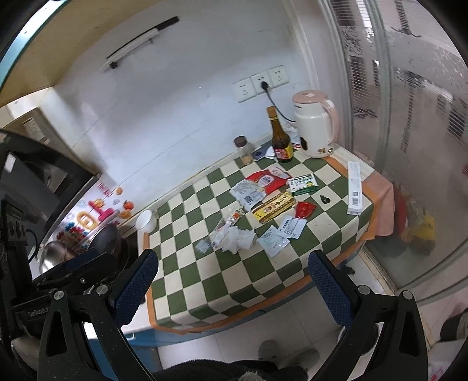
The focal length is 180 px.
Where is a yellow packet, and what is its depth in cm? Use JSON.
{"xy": [272, 207], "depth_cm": 62.0}
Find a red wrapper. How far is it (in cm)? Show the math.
Location: (304, 209)
Edges: (294, 209), (314, 210)
Span in pixels = √((314 − 294)² + (210 − 209)²) = 20 px
Physical span ≈ 6.6 cm
Distance = focal length × physical span ÷ span in pixels = 180 × 6.6 ÷ 20 = 59.4 cm
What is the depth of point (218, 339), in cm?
105.6
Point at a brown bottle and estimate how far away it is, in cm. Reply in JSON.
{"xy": [281, 141], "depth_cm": 68.5}
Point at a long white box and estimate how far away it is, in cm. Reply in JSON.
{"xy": [354, 188], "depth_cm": 50.0}
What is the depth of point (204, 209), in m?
0.77
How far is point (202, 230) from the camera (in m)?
0.71
